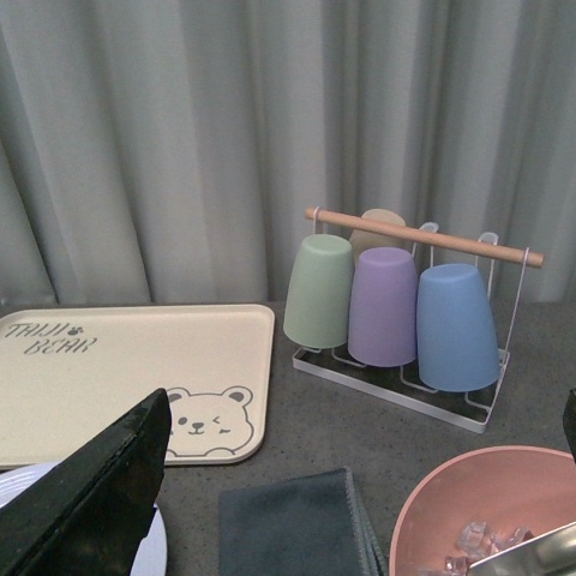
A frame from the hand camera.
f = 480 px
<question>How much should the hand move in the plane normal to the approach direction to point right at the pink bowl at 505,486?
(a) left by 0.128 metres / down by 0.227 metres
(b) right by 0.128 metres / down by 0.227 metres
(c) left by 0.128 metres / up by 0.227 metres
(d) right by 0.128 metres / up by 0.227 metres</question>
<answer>(b) right by 0.128 metres / down by 0.227 metres</answer>
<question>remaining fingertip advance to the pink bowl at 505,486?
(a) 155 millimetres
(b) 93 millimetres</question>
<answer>(a) 155 millimetres</answer>
